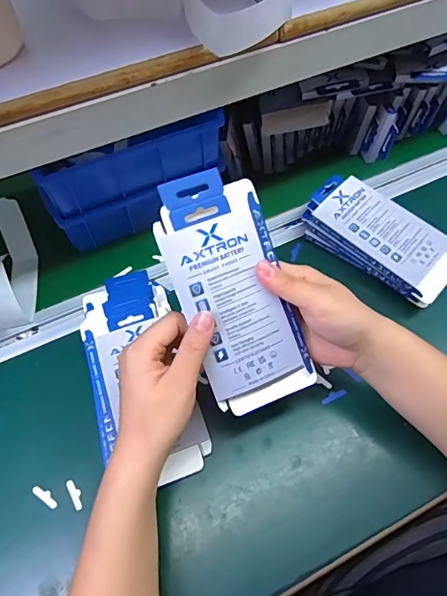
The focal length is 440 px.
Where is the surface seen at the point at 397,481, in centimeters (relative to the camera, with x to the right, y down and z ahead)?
(15.5, 16.3, 39.5)

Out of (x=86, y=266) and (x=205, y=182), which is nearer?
(x=205, y=182)

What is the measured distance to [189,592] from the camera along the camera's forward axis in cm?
35.9

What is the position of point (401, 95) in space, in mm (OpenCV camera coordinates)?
(219, -249, 535)

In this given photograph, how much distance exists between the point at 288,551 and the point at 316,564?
0.02 meters

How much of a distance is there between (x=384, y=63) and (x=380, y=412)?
1.224 feet

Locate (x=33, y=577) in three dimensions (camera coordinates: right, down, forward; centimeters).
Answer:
(-15.2, 22.4, 36.4)

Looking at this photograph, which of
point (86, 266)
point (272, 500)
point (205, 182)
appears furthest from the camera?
point (86, 266)

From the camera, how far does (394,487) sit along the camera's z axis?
1.291ft

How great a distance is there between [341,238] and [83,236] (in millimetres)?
283

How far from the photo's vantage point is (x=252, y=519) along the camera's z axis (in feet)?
1.26

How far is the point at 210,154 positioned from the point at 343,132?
0.664 feet

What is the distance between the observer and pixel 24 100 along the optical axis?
0.993 feet

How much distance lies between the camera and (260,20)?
0.32 m

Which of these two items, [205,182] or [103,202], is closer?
[205,182]

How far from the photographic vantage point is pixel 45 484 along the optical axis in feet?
1.31

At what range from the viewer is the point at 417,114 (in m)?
0.56

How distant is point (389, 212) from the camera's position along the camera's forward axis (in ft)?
1.60

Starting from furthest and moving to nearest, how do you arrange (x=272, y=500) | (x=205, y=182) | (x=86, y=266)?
(x=86, y=266), (x=272, y=500), (x=205, y=182)

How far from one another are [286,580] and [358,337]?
8.17 inches

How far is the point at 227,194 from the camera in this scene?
33.9 cm

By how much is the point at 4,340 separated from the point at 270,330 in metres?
0.29
